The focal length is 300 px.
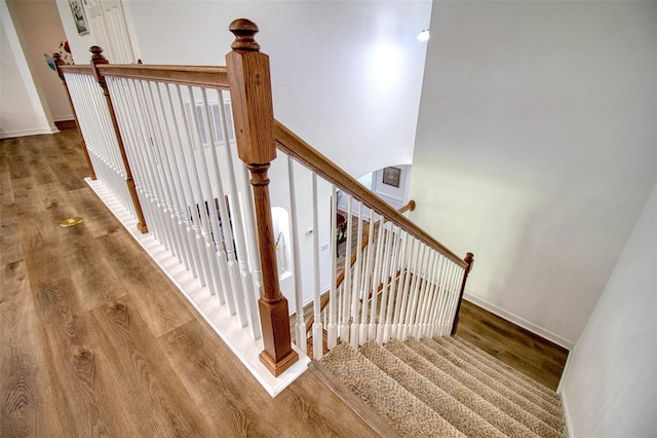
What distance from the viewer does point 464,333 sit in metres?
3.66

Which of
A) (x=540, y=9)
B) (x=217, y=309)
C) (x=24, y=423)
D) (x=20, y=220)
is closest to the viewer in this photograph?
(x=24, y=423)

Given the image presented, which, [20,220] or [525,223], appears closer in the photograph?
[20,220]

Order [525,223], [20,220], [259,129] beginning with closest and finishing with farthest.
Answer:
[259,129] → [20,220] → [525,223]

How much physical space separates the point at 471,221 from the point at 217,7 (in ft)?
12.2

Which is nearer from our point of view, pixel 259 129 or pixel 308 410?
pixel 259 129

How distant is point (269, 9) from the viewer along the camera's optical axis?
3455 millimetres

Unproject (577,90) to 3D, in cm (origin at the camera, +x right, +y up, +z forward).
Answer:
(224, 115, 271)

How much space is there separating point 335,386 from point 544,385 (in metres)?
3.12

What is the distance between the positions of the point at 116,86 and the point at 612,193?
384 cm

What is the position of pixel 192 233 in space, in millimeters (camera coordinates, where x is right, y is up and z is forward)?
(-621, -68, 1374)

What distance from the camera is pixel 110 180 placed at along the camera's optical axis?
2.40 metres

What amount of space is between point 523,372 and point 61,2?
7.07m

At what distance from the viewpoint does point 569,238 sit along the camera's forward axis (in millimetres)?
3074

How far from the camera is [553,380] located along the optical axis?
10.2ft

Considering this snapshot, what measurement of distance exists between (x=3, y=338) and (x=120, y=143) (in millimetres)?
1082

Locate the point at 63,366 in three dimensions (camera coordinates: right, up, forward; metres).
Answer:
(-1.02, -0.57, 1.16)

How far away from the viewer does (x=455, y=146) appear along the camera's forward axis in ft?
12.0

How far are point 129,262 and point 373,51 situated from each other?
4484mm

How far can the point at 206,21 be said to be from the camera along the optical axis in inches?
119

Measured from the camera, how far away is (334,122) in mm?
4523

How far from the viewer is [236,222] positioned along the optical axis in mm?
1033

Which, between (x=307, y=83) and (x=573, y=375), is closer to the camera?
(x=573, y=375)
